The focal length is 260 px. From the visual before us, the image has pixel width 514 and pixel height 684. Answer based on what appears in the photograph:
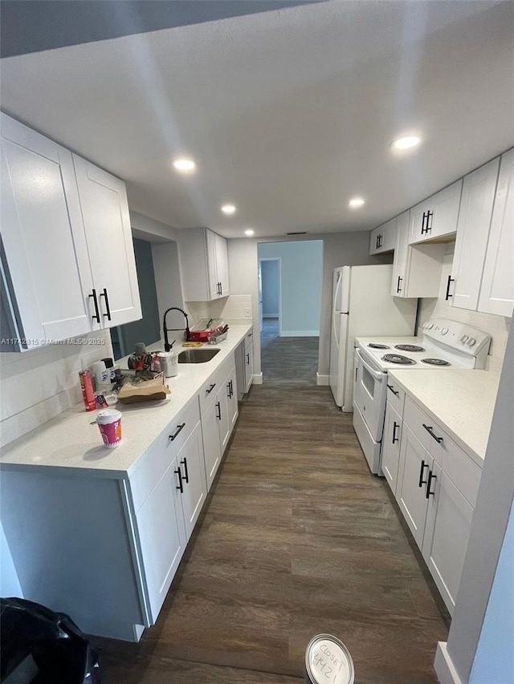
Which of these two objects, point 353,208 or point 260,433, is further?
point 260,433

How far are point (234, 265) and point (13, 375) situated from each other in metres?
3.04

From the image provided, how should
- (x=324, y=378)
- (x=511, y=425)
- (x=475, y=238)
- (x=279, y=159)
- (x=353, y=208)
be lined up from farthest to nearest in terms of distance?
(x=324, y=378) → (x=353, y=208) → (x=475, y=238) → (x=279, y=159) → (x=511, y=425)

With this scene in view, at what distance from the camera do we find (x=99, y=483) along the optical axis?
0.99m

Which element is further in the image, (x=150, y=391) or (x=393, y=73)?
(x=150, y=391)

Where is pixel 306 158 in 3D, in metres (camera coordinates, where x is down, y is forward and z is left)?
(-0.90, 1.29, -0.24)

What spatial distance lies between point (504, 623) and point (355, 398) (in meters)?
1.91

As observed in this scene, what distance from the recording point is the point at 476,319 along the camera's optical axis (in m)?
1.95

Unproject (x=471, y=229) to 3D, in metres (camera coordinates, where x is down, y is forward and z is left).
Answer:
(-0.68, 1.57, -1.29)

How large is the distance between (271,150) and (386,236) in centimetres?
221

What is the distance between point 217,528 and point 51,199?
201 centimetres

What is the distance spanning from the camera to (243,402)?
11.4 feet

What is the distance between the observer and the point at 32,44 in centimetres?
64

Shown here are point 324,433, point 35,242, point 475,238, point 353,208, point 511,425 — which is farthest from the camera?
point 324,433

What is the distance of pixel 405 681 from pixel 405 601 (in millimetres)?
307

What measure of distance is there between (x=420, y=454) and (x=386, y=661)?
888 mm

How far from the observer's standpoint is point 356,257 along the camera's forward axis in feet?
11.8

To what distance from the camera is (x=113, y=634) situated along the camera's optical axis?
117cm

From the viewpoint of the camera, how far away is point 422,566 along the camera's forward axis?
147 centimetres

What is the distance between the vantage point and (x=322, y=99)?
0.87 m

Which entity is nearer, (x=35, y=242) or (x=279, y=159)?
(x=35, y=242)

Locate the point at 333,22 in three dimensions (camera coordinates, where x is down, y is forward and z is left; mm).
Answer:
(-746, 608, -178)

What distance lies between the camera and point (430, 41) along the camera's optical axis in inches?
26.1
